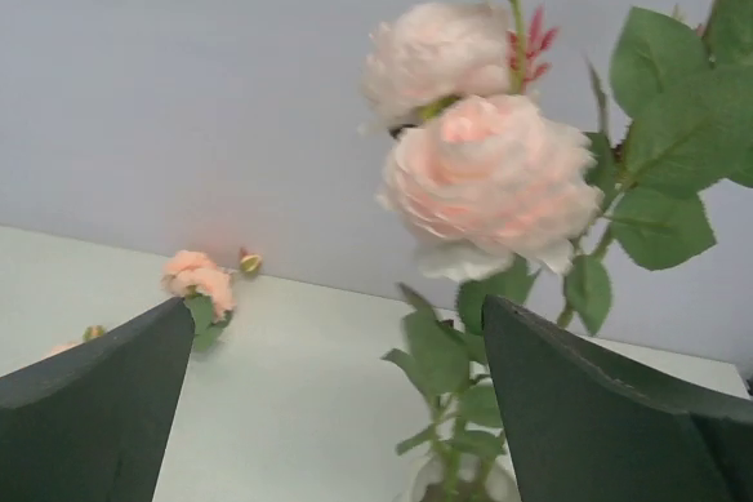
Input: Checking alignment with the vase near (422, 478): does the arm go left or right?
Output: right
